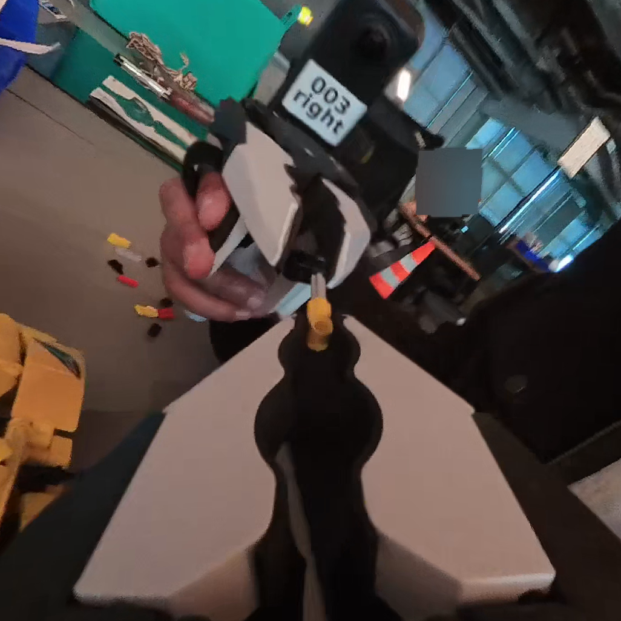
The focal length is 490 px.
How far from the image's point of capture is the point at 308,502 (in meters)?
0.32

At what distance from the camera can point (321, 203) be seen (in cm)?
22.7

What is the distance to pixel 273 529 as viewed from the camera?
6.9 centimetres

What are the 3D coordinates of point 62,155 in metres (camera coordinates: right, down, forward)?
(-0.244, -0.148, 0.515)

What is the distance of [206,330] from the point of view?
429 millimetres

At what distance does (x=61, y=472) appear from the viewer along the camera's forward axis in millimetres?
180

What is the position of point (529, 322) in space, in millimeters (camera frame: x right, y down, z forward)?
(177, 13, 388)

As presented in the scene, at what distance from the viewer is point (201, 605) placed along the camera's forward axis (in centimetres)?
6.1

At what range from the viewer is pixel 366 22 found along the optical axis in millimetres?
257

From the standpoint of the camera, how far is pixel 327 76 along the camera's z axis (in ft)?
0.91

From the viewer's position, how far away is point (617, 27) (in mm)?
3781

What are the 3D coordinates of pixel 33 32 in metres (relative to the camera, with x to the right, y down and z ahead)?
(-0.281, -0.276, 0.546)
